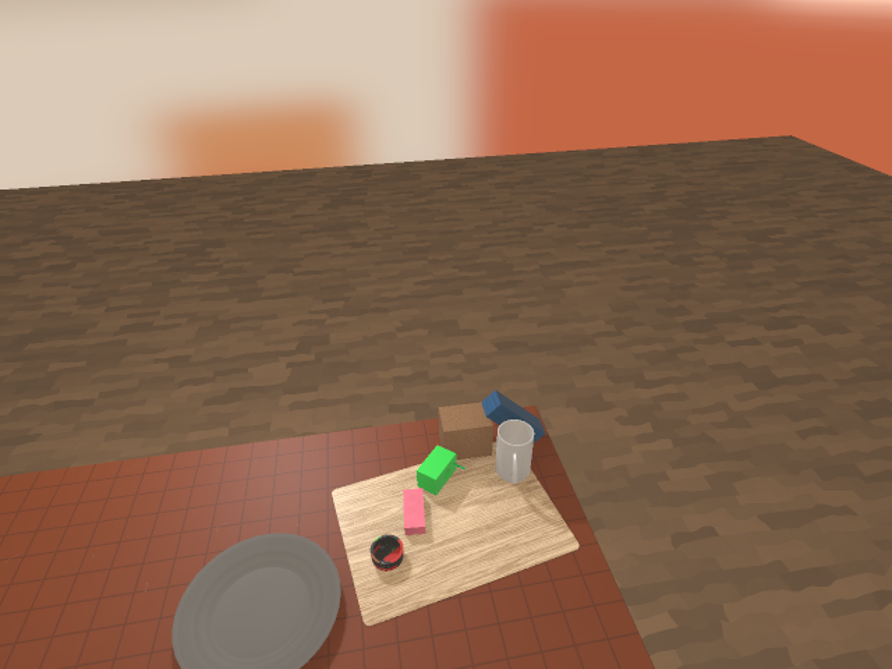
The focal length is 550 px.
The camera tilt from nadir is 54 degrees.
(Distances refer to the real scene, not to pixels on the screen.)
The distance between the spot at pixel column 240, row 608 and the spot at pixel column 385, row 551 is 239 mm.
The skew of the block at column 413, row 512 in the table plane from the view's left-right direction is 85 degrees.
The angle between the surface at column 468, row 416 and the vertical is 90 degrees.
